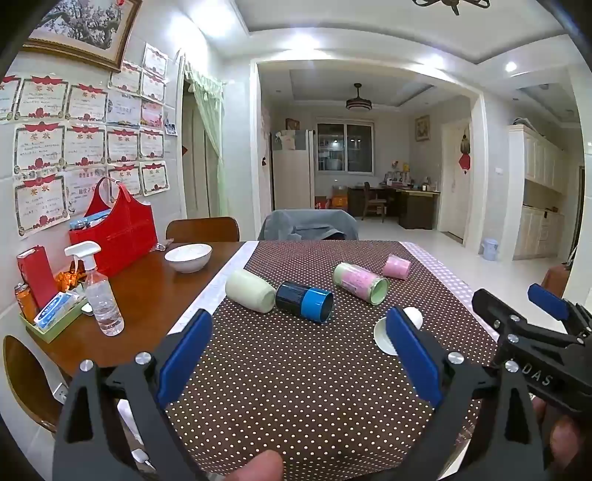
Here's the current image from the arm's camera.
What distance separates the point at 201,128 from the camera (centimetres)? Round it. That's 214 centimetres.
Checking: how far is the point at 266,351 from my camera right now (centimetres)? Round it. That's 38 centimetres.
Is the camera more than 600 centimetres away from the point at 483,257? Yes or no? No
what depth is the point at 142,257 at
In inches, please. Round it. 32 inches or so.
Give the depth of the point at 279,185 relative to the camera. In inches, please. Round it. Maybe 159 inches.
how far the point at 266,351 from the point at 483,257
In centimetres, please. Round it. 348 centimetres
